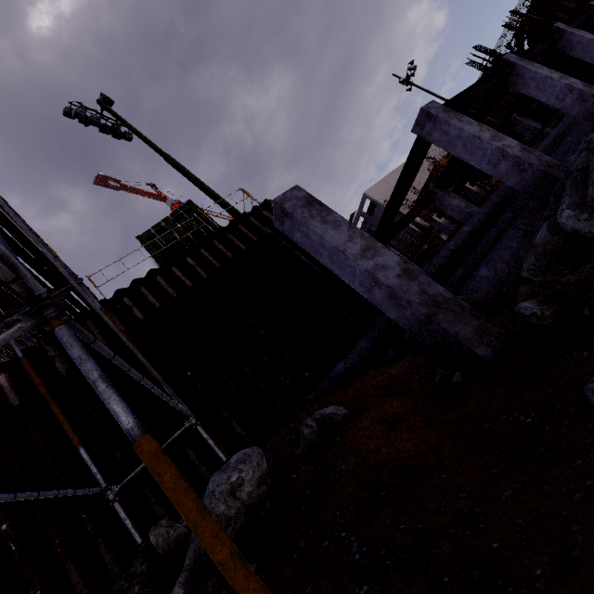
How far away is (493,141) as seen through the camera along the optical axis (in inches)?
266

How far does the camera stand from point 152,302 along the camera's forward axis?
800cm

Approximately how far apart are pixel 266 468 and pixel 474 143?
7.97 meters

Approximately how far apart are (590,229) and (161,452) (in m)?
5.19

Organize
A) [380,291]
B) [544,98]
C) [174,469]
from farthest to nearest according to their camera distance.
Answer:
1. [544,98]
2. [380,291]
3. [174,469]

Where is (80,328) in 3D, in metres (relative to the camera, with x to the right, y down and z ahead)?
(-1.56, 0.22, 2.14)

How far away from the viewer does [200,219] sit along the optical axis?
1020 cm

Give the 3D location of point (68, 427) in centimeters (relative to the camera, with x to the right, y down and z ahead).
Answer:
(-380, 217, 494)

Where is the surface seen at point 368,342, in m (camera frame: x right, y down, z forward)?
(1.71, 1.10, 7.14)

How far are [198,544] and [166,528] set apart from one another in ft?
2.85

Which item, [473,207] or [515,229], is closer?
[515,229]

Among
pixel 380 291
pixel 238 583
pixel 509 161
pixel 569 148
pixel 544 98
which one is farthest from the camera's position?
pixel 569 148

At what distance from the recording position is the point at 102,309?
19.9 feet

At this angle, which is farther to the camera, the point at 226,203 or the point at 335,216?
the point at 226,203

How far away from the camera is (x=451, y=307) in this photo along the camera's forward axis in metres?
4.30

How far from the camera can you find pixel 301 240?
5.32 metres

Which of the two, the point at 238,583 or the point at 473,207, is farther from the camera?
the point at 473,207

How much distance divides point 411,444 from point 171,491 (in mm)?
2790

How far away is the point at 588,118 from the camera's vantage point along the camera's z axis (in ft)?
29.1

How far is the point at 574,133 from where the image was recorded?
12.3m

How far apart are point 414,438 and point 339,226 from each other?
3253 mm

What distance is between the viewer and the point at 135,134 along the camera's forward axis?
13.6 meters

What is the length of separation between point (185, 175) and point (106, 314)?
8.44 meters
